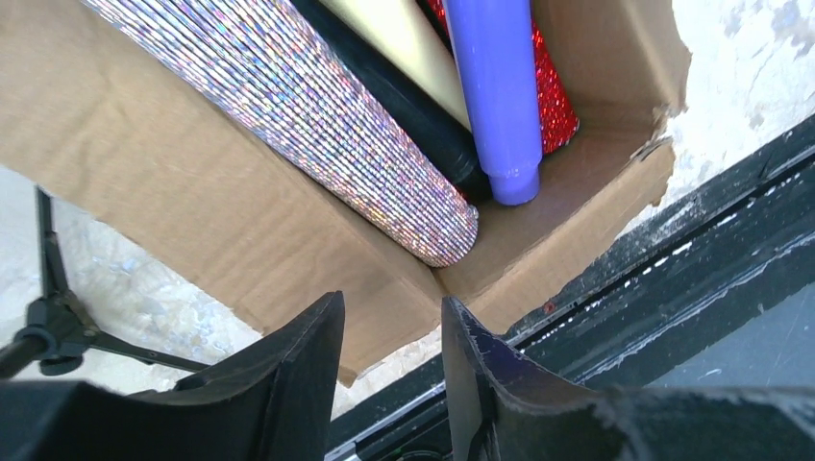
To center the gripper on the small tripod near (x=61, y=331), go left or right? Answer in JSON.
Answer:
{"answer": "left"}
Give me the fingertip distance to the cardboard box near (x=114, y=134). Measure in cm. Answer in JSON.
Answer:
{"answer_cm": 11.1}
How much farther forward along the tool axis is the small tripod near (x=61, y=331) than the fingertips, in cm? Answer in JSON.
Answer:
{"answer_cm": 4.1}
